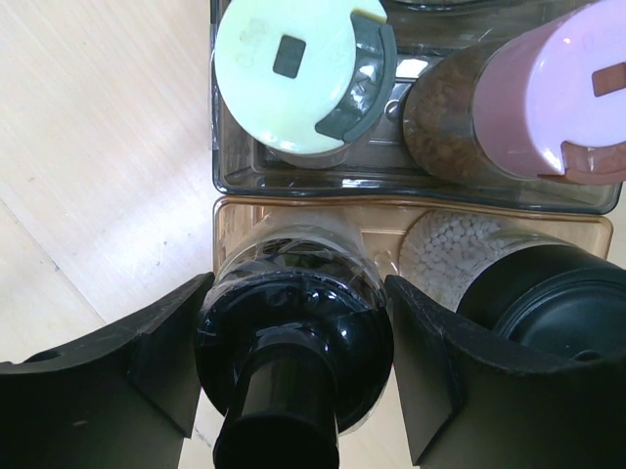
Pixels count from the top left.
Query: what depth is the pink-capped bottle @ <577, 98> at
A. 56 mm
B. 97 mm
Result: B
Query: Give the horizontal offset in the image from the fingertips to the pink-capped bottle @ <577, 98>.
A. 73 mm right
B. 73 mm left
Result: A
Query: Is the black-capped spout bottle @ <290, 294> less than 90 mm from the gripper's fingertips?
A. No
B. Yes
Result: B
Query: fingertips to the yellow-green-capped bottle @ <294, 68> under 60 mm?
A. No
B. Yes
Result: A
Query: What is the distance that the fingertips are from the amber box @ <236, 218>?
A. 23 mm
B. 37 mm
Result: B
